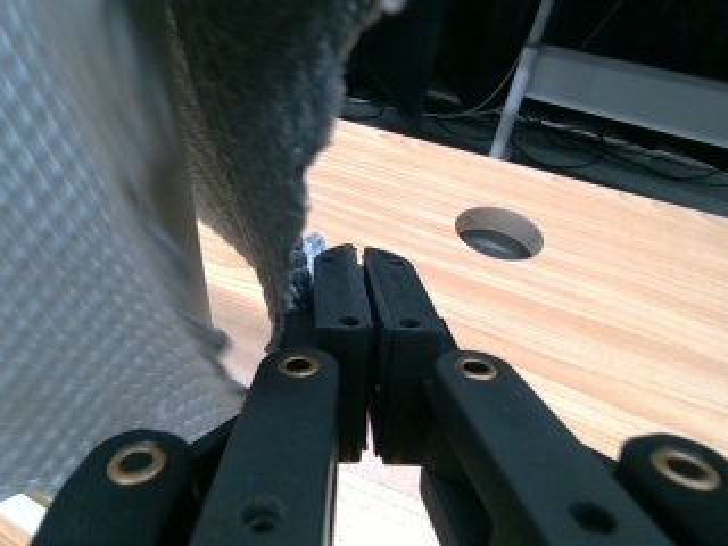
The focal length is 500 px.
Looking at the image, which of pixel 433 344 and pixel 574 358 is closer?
pixel 433 344

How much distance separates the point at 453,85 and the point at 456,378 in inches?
76.63

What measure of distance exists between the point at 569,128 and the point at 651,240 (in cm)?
168.6

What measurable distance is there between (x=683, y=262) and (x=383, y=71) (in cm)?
157.9

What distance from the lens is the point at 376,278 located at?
0.10 meters

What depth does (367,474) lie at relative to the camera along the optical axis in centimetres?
17.9

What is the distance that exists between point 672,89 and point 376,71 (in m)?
0.90

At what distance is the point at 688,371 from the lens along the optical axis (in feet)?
0.76

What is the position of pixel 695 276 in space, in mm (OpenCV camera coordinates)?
(177, 2, 282)

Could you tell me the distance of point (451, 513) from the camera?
0.07 m

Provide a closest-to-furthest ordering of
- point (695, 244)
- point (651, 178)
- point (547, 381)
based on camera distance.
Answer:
1. point (547, 381)
2. point (695, 244)
3. point (651, 178)

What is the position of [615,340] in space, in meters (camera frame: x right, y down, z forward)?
(0.116, 0.031, 0.241)

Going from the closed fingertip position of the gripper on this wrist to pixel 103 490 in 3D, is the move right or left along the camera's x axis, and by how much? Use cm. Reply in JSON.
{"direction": "left", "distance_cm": 2.6}

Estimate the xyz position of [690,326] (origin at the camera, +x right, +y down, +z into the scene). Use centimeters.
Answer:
(15.7, 2.6, 25.3)

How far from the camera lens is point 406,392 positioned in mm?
80

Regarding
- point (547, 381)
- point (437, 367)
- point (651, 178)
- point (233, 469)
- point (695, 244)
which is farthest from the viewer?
point (651, 178)

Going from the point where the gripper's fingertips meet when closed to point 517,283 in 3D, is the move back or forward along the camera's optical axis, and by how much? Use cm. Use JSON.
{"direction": "forward", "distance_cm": 15.0}

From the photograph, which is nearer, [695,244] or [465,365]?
[465,365]

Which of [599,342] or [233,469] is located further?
[599,342]

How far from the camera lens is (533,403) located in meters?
0.07

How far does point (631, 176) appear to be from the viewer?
1.67 m

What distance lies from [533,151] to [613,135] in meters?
0.29

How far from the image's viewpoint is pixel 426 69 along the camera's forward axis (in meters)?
1.39

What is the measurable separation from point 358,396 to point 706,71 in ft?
6.16

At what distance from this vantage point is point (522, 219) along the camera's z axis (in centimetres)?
30.5

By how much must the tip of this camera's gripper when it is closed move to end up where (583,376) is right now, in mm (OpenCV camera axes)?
(96, 38, 110)

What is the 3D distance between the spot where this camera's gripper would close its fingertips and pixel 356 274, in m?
0.01
